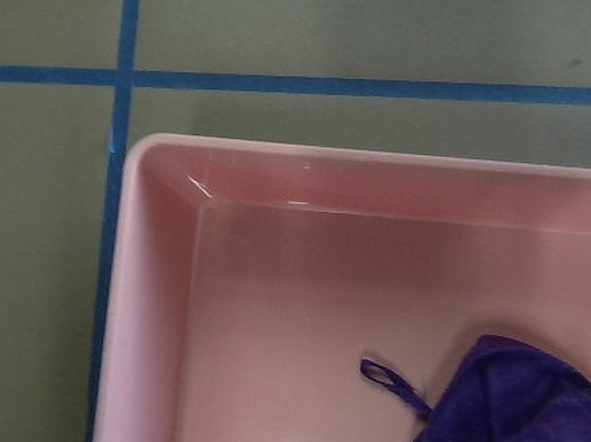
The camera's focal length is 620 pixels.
camera-to-spot at pixel x=548, y=429 distance: 288 mm.
the spot at pixel x=475, y=82 z distance from camera: 353 mm.
lens-to-spot at pixel x=0, y=356 distance: 346 mm.
the spot at pixel x=129, y=164 distance from lens: 247 mm.
